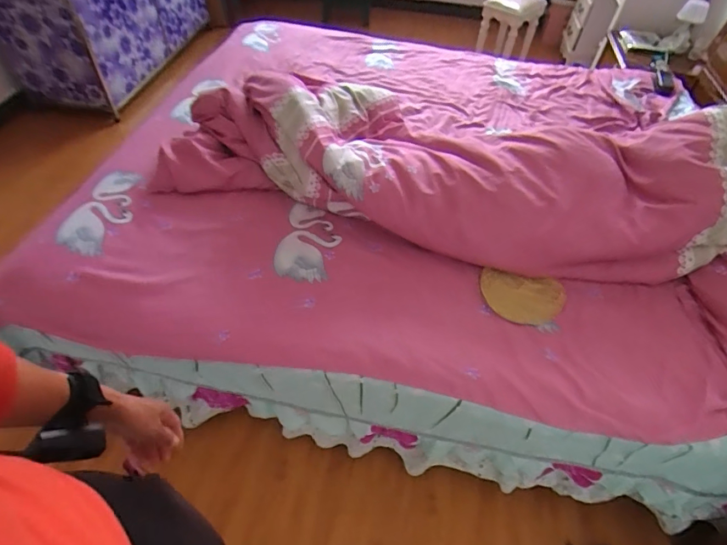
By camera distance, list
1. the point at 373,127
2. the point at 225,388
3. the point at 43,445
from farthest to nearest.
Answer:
1. the point at 373,127
2. the point at 225,388
3. the point at 43,445

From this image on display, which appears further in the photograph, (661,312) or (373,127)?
(373,127)

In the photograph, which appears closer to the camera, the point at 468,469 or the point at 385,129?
the point at 468,469

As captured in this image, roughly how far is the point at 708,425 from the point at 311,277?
918 millimetres

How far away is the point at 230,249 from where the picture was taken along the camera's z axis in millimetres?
1148

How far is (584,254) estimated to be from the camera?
1.099 m

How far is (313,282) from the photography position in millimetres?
1090

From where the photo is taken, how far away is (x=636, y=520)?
121.7cm

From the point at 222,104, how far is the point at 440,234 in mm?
765

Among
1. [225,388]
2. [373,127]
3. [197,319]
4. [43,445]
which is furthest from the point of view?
[373,127]

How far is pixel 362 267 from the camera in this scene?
3.644 ft

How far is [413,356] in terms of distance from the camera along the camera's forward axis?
970 mm

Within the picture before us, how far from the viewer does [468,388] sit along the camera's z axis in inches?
36.93

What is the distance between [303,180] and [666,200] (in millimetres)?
955

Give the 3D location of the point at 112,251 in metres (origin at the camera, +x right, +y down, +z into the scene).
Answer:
(-0.673, -0.057, 1.139)

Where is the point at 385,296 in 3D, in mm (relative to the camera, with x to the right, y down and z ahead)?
(53, 58, 1062)

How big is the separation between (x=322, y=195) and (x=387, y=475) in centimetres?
81.6

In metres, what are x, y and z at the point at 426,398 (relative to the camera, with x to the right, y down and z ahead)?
(0.140, 0.281, 0.960)

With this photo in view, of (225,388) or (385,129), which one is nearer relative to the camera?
(225,388)

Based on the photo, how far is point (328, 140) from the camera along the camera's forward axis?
1198 millimetres

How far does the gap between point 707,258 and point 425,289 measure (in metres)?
0.755

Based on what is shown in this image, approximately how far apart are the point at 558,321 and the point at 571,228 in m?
0.238

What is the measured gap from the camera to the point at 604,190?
42.57 inches
